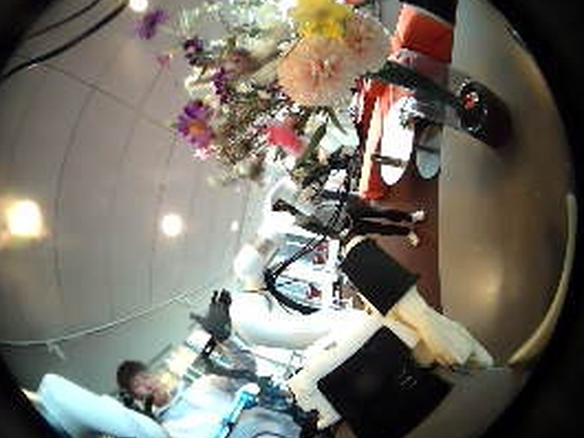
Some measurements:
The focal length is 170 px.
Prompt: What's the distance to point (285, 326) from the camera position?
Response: Approx. 39.1 centimetres.

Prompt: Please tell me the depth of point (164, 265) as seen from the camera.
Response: Approx. 185.7 centimetres.

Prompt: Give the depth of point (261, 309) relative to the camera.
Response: Approx. 43.2 centimetres.

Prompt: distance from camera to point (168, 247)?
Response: Approx. 189.6 centimetres.

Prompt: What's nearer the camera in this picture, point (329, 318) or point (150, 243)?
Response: Point (329, 318).

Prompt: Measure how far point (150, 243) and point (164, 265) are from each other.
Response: Approx. 43.5 centimetres.

